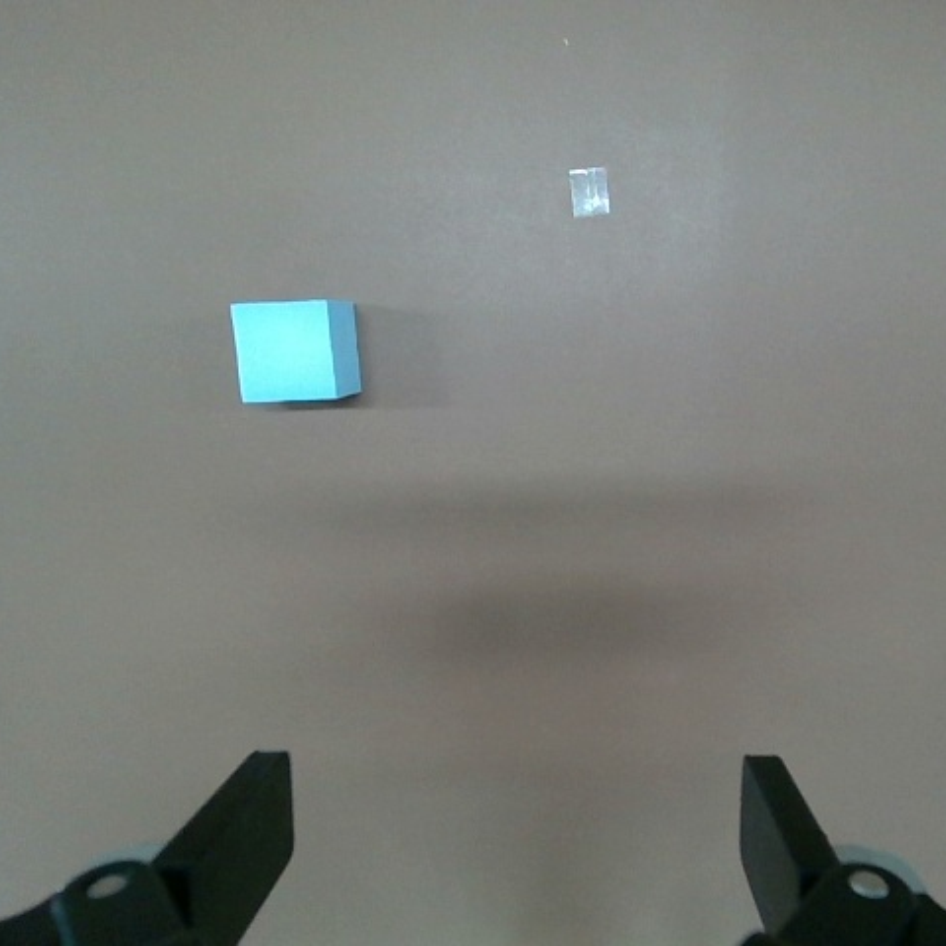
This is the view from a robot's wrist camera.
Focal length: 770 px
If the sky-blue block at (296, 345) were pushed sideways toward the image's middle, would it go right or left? Right.
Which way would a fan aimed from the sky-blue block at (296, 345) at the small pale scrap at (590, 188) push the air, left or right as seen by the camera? Right.
